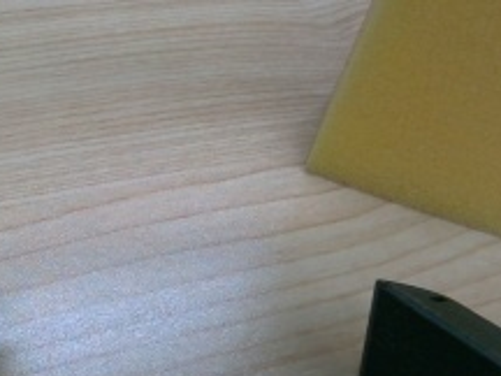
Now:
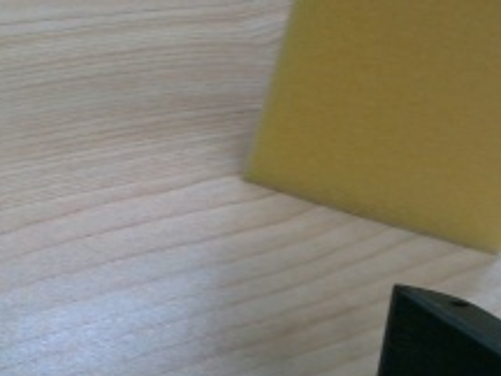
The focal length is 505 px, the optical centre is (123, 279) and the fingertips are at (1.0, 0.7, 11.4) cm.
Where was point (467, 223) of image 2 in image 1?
out of view
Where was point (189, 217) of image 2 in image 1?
[247, 209]
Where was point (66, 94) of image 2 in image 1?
[112, 71]
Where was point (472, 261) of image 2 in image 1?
out of view
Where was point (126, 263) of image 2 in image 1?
[178, 258]
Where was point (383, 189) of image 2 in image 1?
[468, 187]
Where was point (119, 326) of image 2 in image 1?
[169, 325]
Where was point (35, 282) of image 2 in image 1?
[79, 274]
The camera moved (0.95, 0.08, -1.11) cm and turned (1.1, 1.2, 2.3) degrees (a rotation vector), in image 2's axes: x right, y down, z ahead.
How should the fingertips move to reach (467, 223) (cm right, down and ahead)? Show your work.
Same point in image 1: out of view, so can't triangulate
Depth ≈ 12.5 cm
Right of the camera = (x - centre x) · depth / focal length = (467 - 123) · 12.5 / 505 = 8.5 cm
Down from the camera = (y - centre y) · depth / focal length = (223 - 279) · 12.5 / 505 = -1.4 cm
From the fingertips = (right, down, depth) - fingertips = (8.5, -1.4, 12.5) - (1.0, 0.7, 11.4) = (7.5, -2.1, 1.1) cm
Between the fingers? no
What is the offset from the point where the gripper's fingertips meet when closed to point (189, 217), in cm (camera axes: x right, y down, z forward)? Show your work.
Same point in image 1: (247, 209)
Lens distortion: small
Without the rotation = (247, 209) rotated by (-1.1, -1.2, -2.3) degrees = (233, 215)
Disparity in x = 233 - 189 = 44 px
Pixels from centre = 233 - 123 = 110 px
Depth = (focal length · move right - pixels from centre · move ahead) / disparity = (505 · 0.95 - 110 · (-1.11)) / 44 = (479.75 - (-122.1)) / 44 = 601.85 / 44 = 13.7 cm
Right of the camera = (x - centre x) · depth / focal length = (189 - 123) · 13.7 / 505 = 1.8 cm
Down from the camera = (y - centre y) · depth / focal length = (217 - 279) · 13.7 / 505 = -1.7 cm
From the fingertips = (right, down, depth) - fingertips = (1.8, -1.7, 13.7) - (1.0, 0.7, 11.4) = (0.8, -2.4, 2.3) cm
Between the fingers? no
